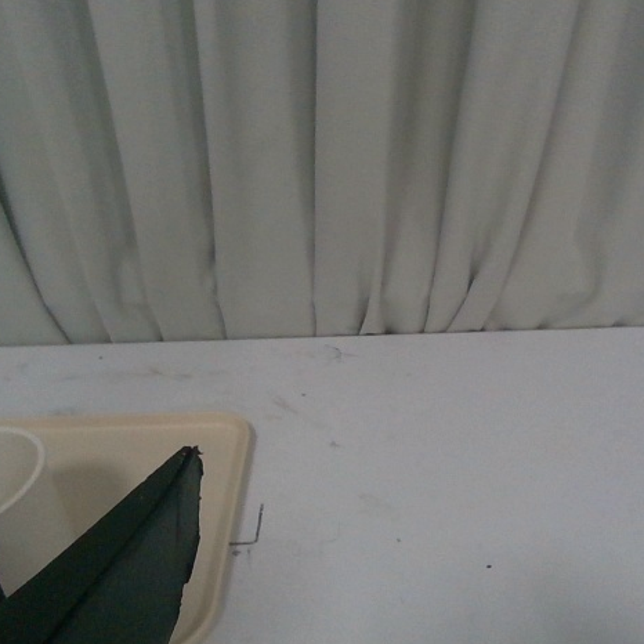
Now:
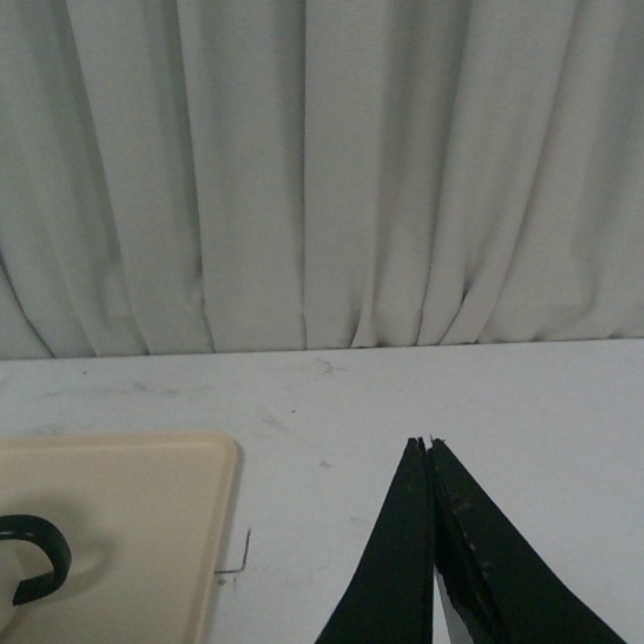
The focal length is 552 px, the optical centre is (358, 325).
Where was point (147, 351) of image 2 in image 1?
[160, 337]
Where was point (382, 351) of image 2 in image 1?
[389, 338]
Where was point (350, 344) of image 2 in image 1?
[358, 331]
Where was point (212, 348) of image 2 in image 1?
[223, 335]
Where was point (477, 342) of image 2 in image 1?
[483, 329]
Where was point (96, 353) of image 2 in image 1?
[111, 338]
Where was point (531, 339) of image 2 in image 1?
[536, 326]
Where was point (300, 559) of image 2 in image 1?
[311, 532]
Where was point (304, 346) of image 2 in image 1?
[314, 332]
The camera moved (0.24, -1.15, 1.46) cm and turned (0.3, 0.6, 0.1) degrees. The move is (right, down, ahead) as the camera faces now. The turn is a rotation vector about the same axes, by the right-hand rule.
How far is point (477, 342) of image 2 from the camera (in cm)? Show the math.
Match in image 1: (483, 329)
Lens distortion: small
Corrected for the turn = (483, 329) rotated by (-0.3, -0.6, -0.1) degrees = (477, 332)
Parallax in y = 332 − 342 = -10 px
Pixels from centre = 332 − 325 = 7 px
Depth = (focal length × move down − pixels from centre × move ahead) ÷ parallax = (552 × (-1.15) − 7 × 1.46) ÷ (-10) = (-634.8 − 10.22) ÷ (-10) = -645.02 ÷ (-10) = 64.5 cm
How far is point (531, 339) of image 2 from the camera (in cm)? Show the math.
Match in image 1: (536, 326)
Lens distortion: small
Corrected for the turn = (536, 326) rotated by (-0.3, -0.6, -0.1) degrees = (530, 329)
Parallax in y = 329 − 339 = -10 px
Pixels from centre = 329 − 325 = 4 px
Depth = (focal length × move down − pixels from centre × move ahead) ÷ parallax = (552 × (-1.15) − 4 × 1.46) ÷ (-10) = (-634.8 − 5.84) ÷ (-10) = -640.64 ÷ (-10) = 64.1 cm
